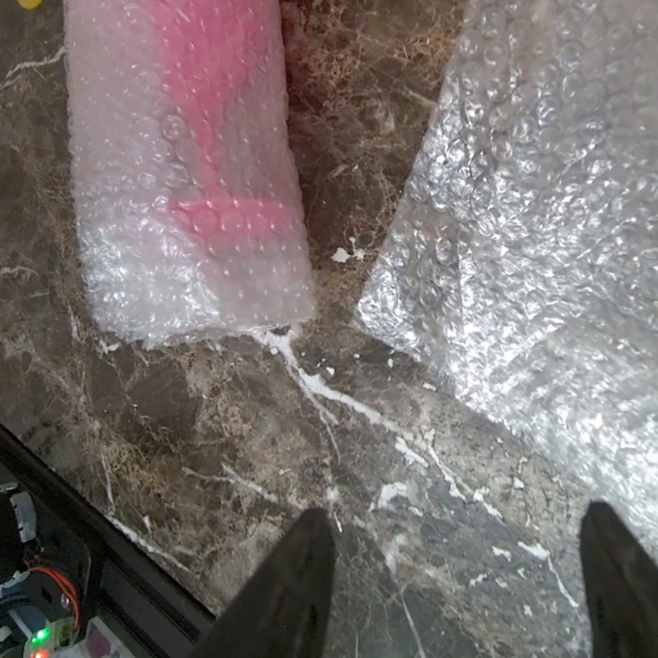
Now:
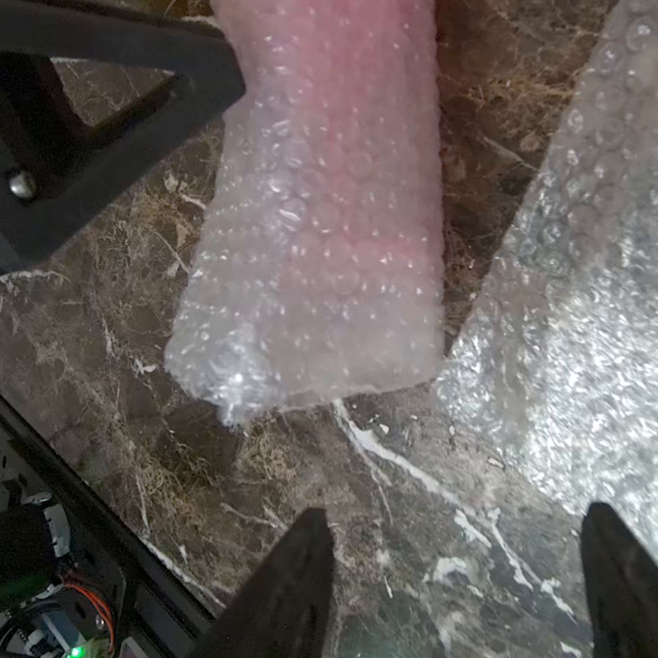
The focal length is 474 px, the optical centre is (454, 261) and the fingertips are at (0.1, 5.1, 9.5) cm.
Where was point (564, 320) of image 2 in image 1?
[473, 238]
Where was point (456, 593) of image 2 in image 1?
[399, 516]
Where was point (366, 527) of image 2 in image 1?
[316, 467]
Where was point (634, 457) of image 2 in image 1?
[540, 353]
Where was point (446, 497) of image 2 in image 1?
[387, 426]
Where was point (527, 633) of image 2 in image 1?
[463, 543]
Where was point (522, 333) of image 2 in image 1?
[435, 252]
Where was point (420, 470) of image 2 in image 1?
[364, 405]
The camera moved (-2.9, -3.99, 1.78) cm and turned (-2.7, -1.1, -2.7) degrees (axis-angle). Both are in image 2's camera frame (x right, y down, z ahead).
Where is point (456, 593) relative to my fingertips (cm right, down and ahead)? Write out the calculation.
In image 1: (399, 516)
Lens distortion: small
Corrected for the turn = (399, 516) rotated by (2.7, 1.1, 2.7) degrees = (398, 485)
Shift in y = 485 - 593 = -108 px
Pixels from centre = 485 - 261 = 224 px
Depth = (focal length × move down - pixels from centre × move ahead) / shift = (474 × (-3.99) - 224 × 1.78) / (-108) = (-1891.26 - 398.72) / (-108) = -2289.98 / (-108) = 21.2 cm
Right of the camera ≈ 0.1 cm
Down from the camera ≈ 13.9 cm
Offset = (right, down, depth) - fingertips = (0.1, 13.9, 21.2) - (0.1, 5.1, 9.5) = (0.0, 8.8, 11.7) cm
Is that point where the fingertips would close? no
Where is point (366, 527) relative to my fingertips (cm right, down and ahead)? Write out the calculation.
In image 1: (316, 467)
Lens distortion: small
Corrected for the turn = (316, 467) rotated by (2.7, 1.1, 2.7) degrees = (320, 434)
Shift in y = 434 - 527 = -93 px
Pixels from centre = 434 - 261 = 173 px
Depth = (focal length × move down - pixels from centre × move ahead) / shift = (474 × (-3.99) - 173 × 1.78) / (-93) = (-1891.26 - 307.94) / (-93) = -2199.2 / (-93) = 23.6 cm
Right of the camera ≈ -4.4 cm
Down from the camera ≈ 12.3 cm
Offset = (right, down, depth) - fingertips = (-4.4, 12.3, 23.6) - (0.1, 5.1, 9.5) = (-4.5, 7.2, 14.1) cm
Is that point where the fingertips would close? no
